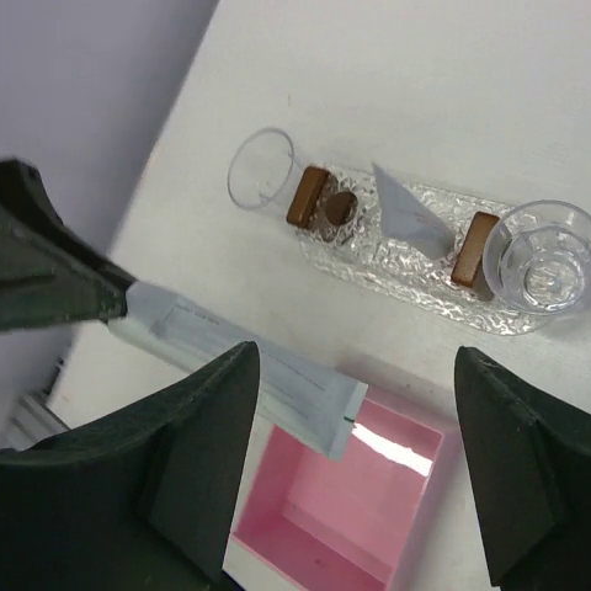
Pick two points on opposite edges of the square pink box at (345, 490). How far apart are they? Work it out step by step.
Physical size ≈ 15.9 cm
Opposite edges: (263, 458), (430, 523)
Apparent size = √((430 − 263)² + (523 − 458)²) = 179 px
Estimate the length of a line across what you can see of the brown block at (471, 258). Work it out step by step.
Physical size ≈ 5.8 cm
Opposite edges: (462, 284), (487, 214)
Apparent size = √((487 − 462)² + (284 − 214)²) = 74 px
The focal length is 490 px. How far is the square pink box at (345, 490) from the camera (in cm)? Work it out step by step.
Distance from the camera = focal length × physical size ÷ apparent size = 490 × 15.9 ÷ 179 = 43.5 cm
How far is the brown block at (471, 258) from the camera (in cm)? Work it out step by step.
Distance from the camera = focal length × physical size ÷ apparent size = 490 × 5.8 ÷ 74 = 38.4 cm
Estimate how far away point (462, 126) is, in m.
0.483
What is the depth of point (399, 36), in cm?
53.4
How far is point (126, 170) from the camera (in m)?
0.714
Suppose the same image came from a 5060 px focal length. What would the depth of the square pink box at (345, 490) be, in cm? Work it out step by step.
Distance from the camera = focal length × physical size ÷ apparent size = 5060 × 15.9 ÷ 179 = 449.5 cm
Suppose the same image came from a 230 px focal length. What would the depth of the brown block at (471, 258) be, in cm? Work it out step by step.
Distance from the camera = focal length × physical size ÷ apparent size = 230 × 5.8 ÷ 74 = 18.0 cm
